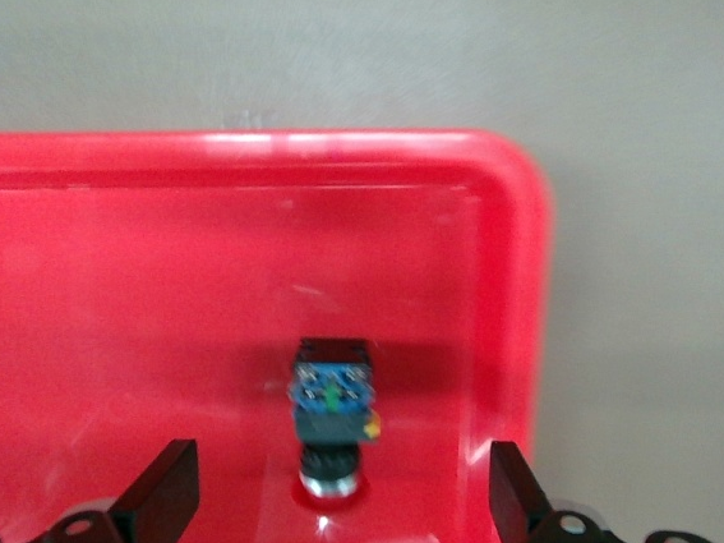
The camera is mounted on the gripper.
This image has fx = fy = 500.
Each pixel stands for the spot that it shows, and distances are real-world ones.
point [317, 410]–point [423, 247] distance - 9 centimeters
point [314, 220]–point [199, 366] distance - 9 centimeters
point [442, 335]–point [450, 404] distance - 4 centimeters
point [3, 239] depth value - 23 centimeters
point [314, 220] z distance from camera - 23 centimeters
